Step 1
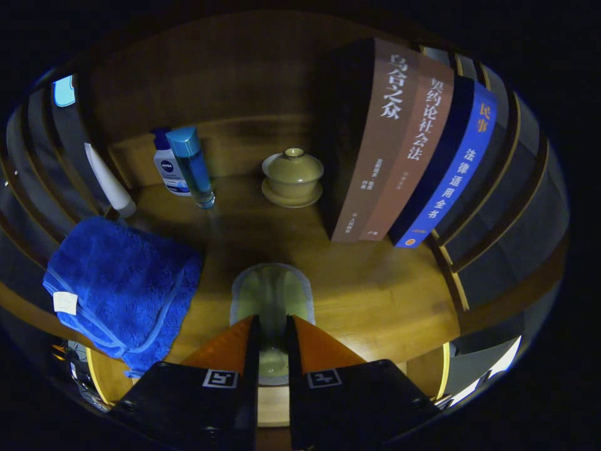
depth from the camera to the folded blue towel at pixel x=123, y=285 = 13 cm
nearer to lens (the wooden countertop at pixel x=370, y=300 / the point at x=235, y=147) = the wooden countertop at pixel x=370, y=300
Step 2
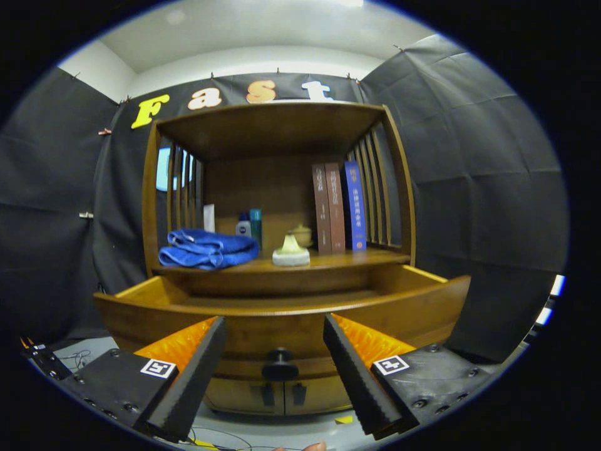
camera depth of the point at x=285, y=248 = 39 cm
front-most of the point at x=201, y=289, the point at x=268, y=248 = the point at x=201, y=289
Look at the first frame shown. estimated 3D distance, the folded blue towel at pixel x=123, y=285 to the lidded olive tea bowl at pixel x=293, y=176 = 23 cm
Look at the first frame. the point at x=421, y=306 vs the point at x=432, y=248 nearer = the point at x=421, y=306
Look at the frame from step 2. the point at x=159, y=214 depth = 91 cm
